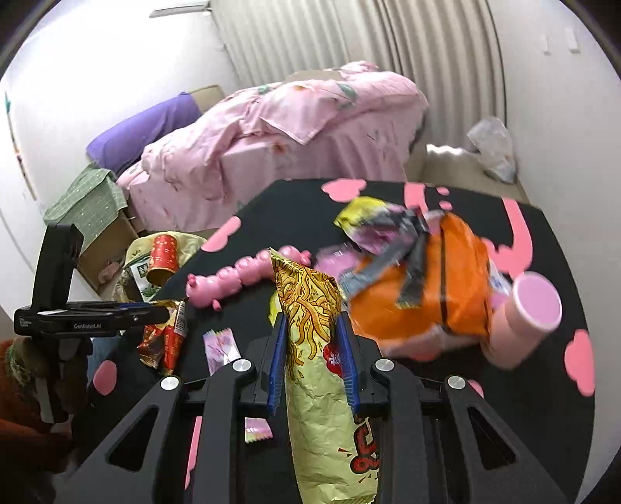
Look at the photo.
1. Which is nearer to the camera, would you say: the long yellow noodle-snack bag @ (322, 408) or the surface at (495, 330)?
The long yellow noodle-snack bag @ (322, 408)
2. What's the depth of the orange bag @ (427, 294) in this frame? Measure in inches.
5.9 inches
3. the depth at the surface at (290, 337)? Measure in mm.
109 millimetres
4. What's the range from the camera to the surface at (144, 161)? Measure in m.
0.828 metres
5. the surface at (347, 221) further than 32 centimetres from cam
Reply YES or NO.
NO
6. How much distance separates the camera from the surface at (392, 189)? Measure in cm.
36.2 centimetres
